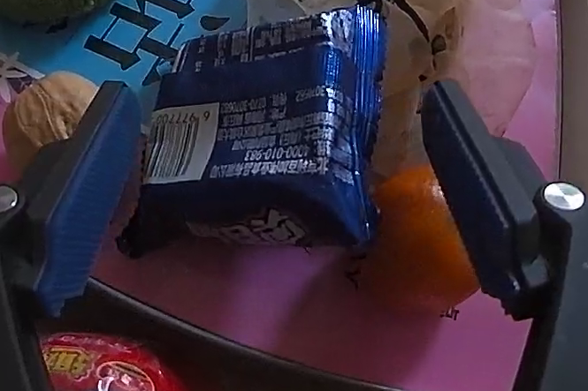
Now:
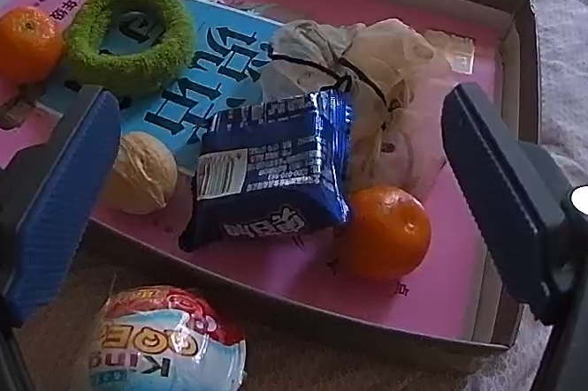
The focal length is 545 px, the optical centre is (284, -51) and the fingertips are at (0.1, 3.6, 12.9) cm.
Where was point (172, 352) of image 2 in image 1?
out of view
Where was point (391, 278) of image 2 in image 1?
[435, 304]
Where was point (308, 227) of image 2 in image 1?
[309, 236]
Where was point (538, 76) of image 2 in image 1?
out of view
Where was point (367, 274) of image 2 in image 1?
[400, 298]
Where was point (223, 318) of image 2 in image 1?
[189, 384]
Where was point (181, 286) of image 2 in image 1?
[122, 337]
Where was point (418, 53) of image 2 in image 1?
out of view
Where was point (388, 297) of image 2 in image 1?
[428, 325]
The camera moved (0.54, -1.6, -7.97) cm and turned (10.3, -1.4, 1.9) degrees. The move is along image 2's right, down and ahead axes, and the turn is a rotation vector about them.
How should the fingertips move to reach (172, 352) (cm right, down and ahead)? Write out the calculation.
Match in image 1: out of view, so can't triangulate
Estimated depth ≈ 11.8 cm
Right of the camera ≈ -3.1 cm
Down from the camera ≈ 11.2 cm
Offset = (right, down, depth) - fingertips = (-3.1, 11.2, 11.8) - (0.1, 3.6, 12.9) = (-3.2, 7.6, -1.1) cm
If I closed now, would that point be between the fingertips? no
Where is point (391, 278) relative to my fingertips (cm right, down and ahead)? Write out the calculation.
Match in image 1: (435, 304)
Lens distortion: noticeable, but triangulation still works here
With the camera's turn undone = (435, 304) rotated by (-10.3, 1.4, -1.9) degrees = (489, 461)
Disparity in y = 461 - 278 = 183 px
Pixels from centre = 461 - (-51) = 512 px
Depth = (focal length * move down - pixels from centre * move ahead) / disparity = (545 * (-1.6) - 512 * (-7.97)) / 183 = (-872 - (-4080.64)) / 183 = 3208.64 / 183 = 17.5 cm
Right of the camera ≈ 4.0 cm
Down from the camera ≈ 12.4 cm
Offset = (right, down, depth) - fingertips = (4.0, 12.4, 17.5) - (0.1, 3.6, 12.9) = (3.9, 8.8, 4.6) cm
If I closed now, would that point be between the fingertips? no
